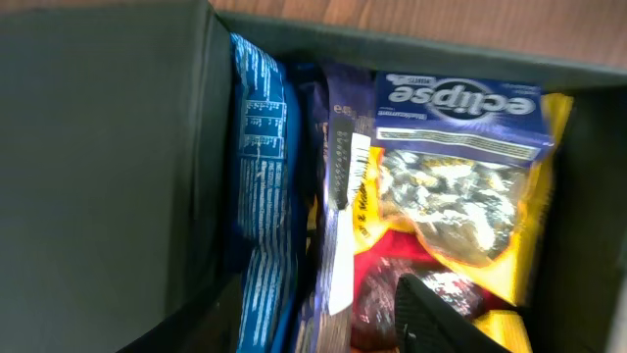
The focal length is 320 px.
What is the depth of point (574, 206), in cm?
15.3
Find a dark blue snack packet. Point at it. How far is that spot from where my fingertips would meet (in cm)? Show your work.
Where the fingertips would meet: pixel (312, 289), depth ≈ 9.5 cm
Dark blue snack packet: pixel (266, 205), depth ≈ 13.9 cm
Ahead = object depth − fingertip depth = 13.9 − 9.5 = 4.4 cm
Right of the fingertips ≈ -2.0 cm
Down from the fingertips ≈ -2.1 cm
Distance = √(ahead² + right² + down²) = √(4.4² + (-2.0)² + (-2.1)²) = 5.3 cm
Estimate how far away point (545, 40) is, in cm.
19.5
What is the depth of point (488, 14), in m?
0.192
